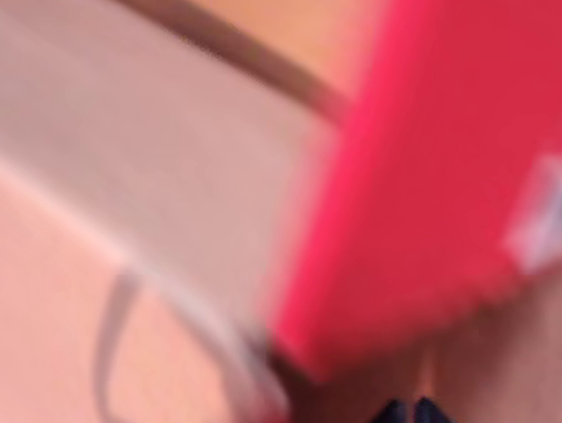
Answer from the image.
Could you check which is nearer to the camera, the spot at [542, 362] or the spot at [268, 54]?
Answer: That would be the spot at [542, 362].
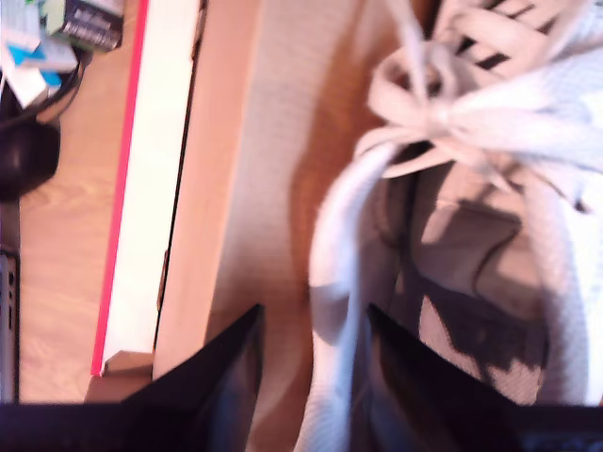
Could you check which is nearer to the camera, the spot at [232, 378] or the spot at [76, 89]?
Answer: That would be the spot at [232, 378].
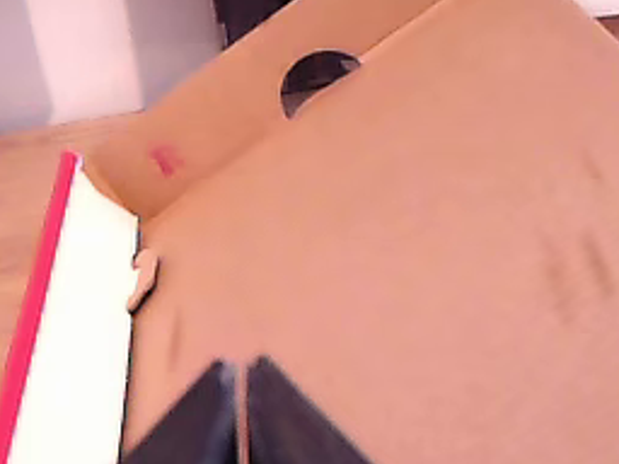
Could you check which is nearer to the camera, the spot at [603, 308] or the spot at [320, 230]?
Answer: That would be the spot at [603, 308].
